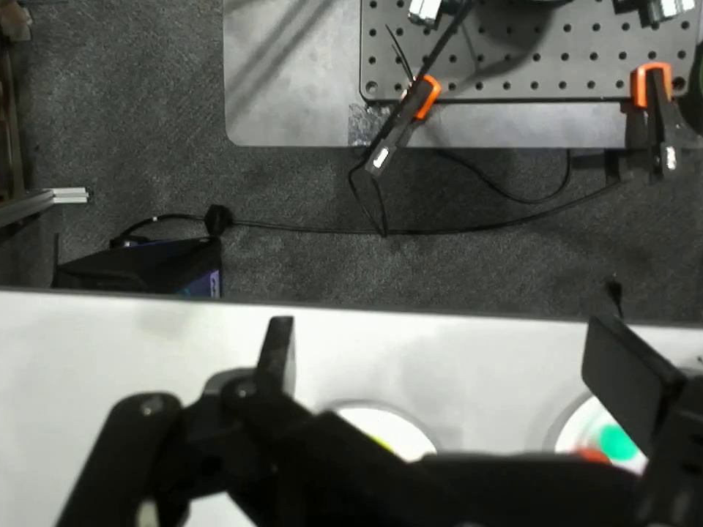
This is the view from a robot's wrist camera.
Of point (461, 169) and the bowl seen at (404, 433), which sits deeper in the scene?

point (461, 169)

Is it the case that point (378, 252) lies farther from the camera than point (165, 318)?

yes

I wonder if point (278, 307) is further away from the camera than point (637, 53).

yes

